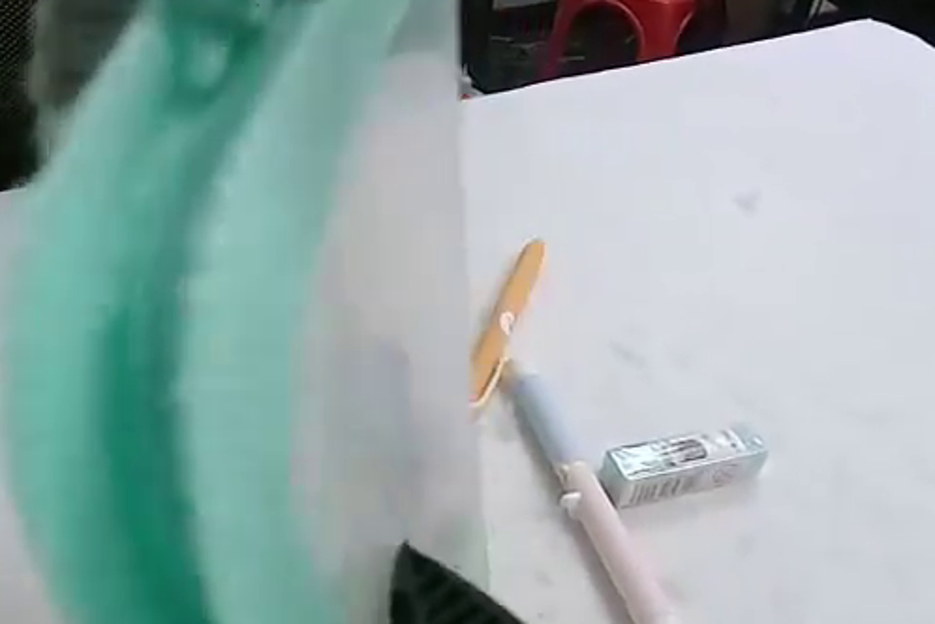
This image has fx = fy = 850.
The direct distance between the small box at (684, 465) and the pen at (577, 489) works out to four centimetres.
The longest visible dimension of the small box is six centimetres.
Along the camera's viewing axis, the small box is thirty-one centimetres out.
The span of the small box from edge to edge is two centimetres.
